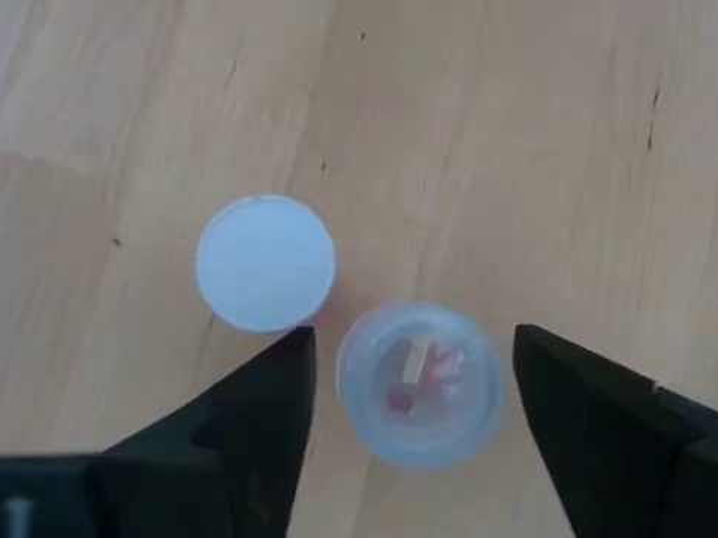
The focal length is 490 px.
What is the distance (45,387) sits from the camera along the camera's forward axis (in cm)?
15.1

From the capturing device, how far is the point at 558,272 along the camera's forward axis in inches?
6.08

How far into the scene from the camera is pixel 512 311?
0.153 metres

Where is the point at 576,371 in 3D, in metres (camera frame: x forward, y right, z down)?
(0.081, 0.037, 0.017)

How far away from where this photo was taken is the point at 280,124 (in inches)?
6.25

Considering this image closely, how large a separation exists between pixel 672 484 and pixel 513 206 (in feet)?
0.357

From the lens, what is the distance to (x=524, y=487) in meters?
0.148

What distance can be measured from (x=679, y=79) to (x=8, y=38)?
0.738 feet

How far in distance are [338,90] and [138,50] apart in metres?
0.067

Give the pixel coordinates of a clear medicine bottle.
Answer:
[421,387]

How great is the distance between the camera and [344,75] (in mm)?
160

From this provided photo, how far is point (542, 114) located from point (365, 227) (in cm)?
7.1

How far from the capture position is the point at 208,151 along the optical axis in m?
0.158

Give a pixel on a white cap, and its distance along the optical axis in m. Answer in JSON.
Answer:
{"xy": [264, 265], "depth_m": 0.092}

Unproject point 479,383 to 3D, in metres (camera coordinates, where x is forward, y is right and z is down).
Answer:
(0.092, 0.023, 0.022)

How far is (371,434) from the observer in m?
0.091
